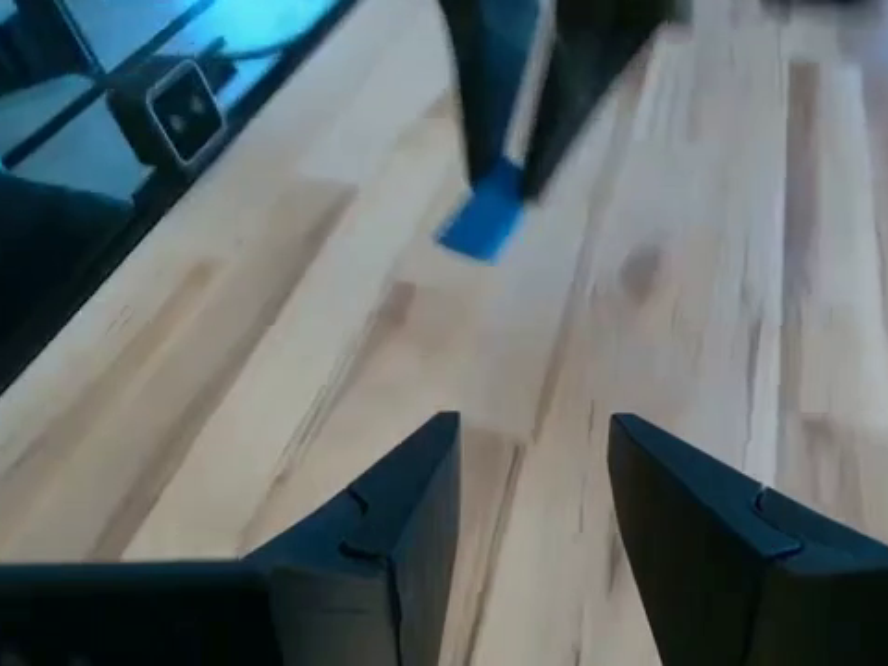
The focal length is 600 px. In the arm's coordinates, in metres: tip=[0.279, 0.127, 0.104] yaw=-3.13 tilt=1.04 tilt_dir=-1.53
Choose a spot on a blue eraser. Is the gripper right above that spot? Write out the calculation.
Blue eraser: pixel (494, 219)
Spot straight below the gripper: (535, 604)
Gap right in the picture ≈ -0.011 m
Gap up in the picture ≈ 0.106 m
Picture right, in the arm's axes = (cos(yaw), sin(yaw)) = (cos(-3.13), sin(-3.13)) = (-1.000, -0.012)
Picture up, in the arm's axes = (-sin(yaw), cos(yaw)) = (0.012, -1.000)
Move = gap right · picture right + gap up · picture up = -0.011 · (-1.000, -0.012) + 0.106 · (0.012, -1.000) = (0.012, -0.106) m
New position = tip + move = (0.279, 0.127) + (0.012, -0.106) = (0.291, 0.021) m
Distance to move = √(0.012² + (-0.106)²) = 0.107 m
Lined up (within 0.02 m)? 0.107 ≥ 0.02, so no
